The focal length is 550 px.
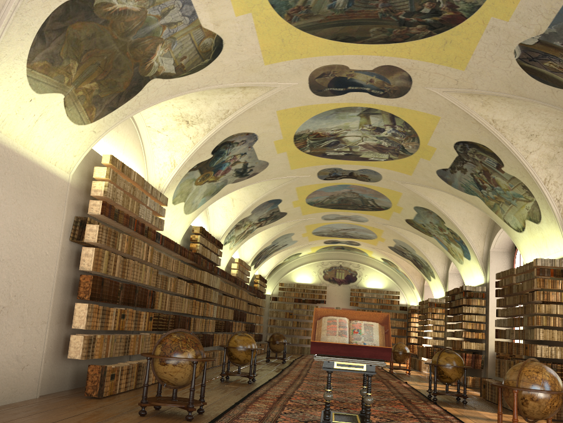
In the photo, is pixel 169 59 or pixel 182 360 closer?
pixel 182 360

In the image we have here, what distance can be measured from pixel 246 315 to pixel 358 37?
20957 mm

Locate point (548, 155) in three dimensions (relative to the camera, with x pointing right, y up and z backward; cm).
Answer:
(655, 137, -1372)

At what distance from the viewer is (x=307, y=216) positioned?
27.8 meters

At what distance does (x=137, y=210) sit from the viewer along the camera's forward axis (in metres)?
12.8

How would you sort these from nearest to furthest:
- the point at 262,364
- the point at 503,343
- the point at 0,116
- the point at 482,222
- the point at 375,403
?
the point at 0,116 < the point at 375,403 < the point at 503,343 < the point at 482,222 < the point at 262,364

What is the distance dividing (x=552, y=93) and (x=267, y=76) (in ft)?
19.4

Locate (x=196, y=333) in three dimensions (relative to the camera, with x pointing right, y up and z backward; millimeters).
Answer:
(-3110, -4472, -20103)

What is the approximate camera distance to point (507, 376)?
8855 millimetres

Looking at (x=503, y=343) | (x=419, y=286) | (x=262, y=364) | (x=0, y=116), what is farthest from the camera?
(x=419, y=286)

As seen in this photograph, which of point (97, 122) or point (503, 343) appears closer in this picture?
point (97, 122)

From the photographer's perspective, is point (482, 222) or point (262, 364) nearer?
point (482, 222)

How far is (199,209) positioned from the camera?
1858 cm

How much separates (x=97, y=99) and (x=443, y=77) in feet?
24.0

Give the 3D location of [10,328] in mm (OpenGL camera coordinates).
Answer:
(-4431, -1919, -8971)

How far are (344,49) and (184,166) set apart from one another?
5638 mm

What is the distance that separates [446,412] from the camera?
1250cm

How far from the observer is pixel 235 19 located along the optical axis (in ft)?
33.9

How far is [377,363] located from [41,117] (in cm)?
677

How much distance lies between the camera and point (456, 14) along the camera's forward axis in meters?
10.1

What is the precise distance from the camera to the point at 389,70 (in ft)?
41.3

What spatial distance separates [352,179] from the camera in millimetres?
21526

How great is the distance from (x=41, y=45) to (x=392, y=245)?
2651 centimetres
